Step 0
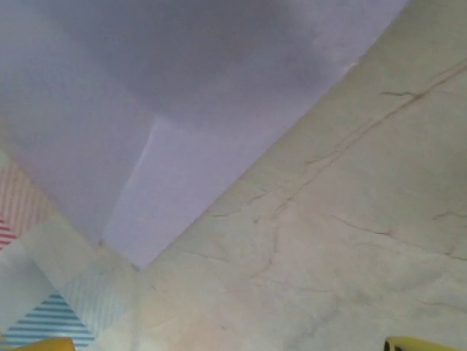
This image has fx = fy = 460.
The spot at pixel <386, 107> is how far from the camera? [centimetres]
9.6 cm.
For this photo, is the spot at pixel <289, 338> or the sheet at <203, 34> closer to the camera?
The sheet at <203, 34>.
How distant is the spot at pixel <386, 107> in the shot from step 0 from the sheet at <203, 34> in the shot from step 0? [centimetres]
5.2 cm.
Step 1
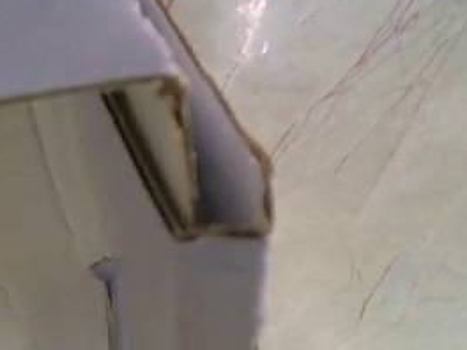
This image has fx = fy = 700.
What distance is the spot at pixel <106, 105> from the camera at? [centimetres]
6.9 cm.
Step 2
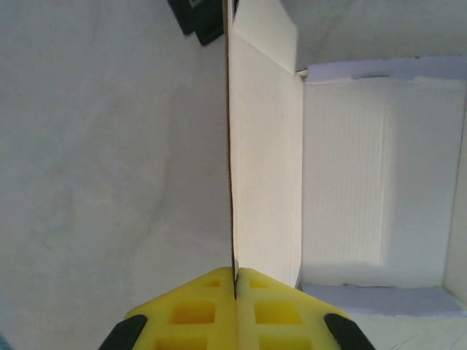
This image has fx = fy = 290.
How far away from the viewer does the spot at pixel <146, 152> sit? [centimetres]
32.9 cm.
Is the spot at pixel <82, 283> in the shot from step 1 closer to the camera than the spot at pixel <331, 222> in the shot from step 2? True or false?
True.
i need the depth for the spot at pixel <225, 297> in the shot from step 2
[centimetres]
7.2 cm.
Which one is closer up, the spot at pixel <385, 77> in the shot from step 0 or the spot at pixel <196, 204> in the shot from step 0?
The spot at pixel <385, 77> in the shot from step 0.
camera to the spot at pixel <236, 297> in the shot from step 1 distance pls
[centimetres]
6.1 cm.
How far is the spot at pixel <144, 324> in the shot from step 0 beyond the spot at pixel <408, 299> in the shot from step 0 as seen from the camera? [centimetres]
21.6 cm.
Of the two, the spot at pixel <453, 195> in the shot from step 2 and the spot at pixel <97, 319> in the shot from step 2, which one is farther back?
The spot at pixel <97, 319> in the shot from step 2.
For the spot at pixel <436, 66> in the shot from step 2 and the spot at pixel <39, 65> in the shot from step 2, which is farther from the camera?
The spot at pixel <39, 65> in the shot from step 2.
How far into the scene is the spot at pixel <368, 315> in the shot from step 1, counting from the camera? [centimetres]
12.6 cm.
